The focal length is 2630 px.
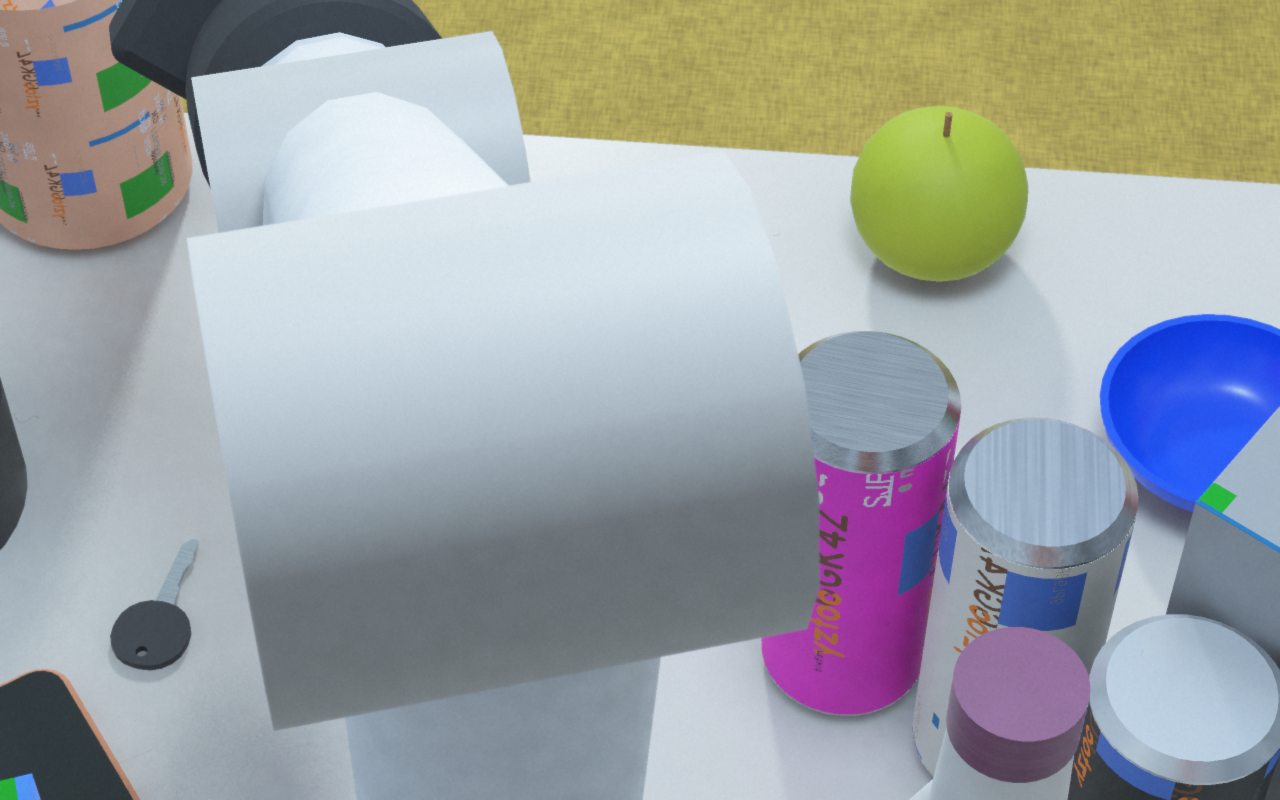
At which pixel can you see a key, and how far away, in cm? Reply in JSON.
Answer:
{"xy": [156, 622], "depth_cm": 86.4}

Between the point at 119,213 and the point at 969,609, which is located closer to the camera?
the point at 969,609

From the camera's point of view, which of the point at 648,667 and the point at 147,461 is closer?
the point at 648,667

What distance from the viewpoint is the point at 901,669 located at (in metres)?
0.829

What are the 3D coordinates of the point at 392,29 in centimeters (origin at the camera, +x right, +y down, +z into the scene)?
(-6.4, -9.6, 68.0)

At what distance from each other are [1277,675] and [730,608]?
15.66 inches

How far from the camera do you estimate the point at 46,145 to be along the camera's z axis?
925 mm

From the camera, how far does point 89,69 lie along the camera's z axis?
90.3cm

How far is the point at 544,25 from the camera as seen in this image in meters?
2.105

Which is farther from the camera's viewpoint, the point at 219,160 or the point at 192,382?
the point at 192,382

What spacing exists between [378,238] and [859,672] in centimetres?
51.2

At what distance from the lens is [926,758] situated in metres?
0.823

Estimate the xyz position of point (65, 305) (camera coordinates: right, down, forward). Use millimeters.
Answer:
(-209, -34, 957)

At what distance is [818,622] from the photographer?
80.4 centimetres

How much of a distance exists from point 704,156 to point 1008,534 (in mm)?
396

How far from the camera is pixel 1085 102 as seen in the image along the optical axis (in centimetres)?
204.9

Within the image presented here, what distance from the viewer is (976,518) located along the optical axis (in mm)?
729

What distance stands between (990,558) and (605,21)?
1428 millimetres
